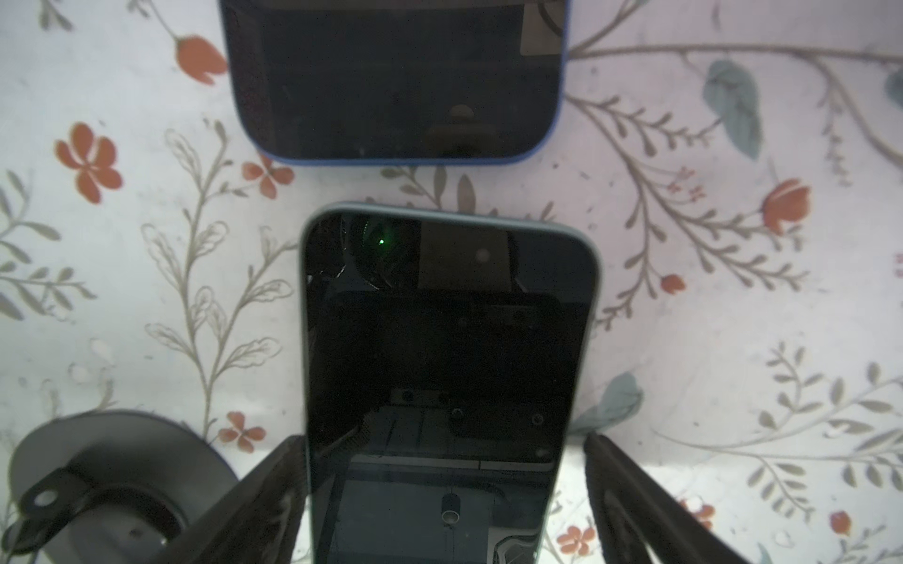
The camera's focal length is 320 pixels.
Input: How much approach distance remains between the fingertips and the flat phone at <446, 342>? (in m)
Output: 0.007 meters
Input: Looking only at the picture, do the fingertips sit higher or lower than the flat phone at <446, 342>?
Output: Lower
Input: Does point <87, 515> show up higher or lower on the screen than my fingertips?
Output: Lower
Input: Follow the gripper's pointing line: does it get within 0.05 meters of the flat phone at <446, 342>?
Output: Yes
